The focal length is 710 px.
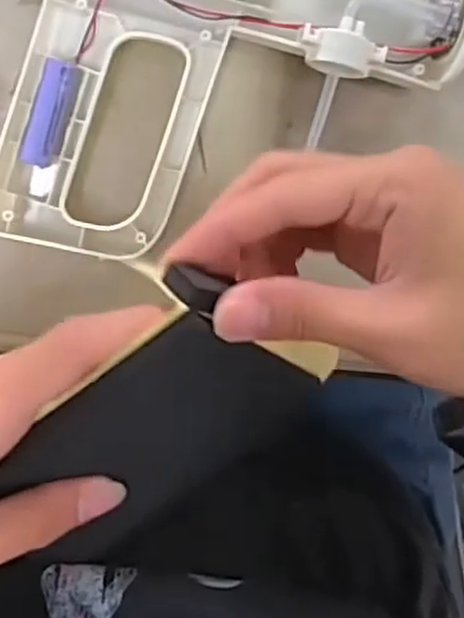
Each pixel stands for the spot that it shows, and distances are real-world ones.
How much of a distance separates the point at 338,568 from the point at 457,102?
0.991ft

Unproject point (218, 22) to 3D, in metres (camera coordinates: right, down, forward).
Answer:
(-0.006, -0.139, 0.337)

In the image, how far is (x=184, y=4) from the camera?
1.104 feet

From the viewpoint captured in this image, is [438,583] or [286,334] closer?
[286,334]

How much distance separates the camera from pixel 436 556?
53.5 centimetres

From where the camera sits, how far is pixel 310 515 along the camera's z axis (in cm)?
48.8

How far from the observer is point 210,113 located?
14.14 inches

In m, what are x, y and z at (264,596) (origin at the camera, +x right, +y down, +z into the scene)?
(0.020, 0.176, 0.454)

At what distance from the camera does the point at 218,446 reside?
480mm

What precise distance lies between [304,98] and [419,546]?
1.048 feet

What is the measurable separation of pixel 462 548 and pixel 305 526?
33.7 centimetres

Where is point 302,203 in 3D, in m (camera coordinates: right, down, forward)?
(0.023, -0.035, 0.232)

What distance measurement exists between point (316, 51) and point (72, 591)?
0.316m

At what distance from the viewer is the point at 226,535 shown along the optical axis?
46.6 centimetres

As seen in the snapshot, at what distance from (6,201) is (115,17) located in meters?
0.101

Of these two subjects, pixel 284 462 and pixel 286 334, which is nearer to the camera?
pixel 286 334

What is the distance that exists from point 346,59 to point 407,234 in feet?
0.464

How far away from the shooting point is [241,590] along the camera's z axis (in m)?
0.424

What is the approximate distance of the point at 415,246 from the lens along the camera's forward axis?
223mm

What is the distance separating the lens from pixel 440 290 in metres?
0.224
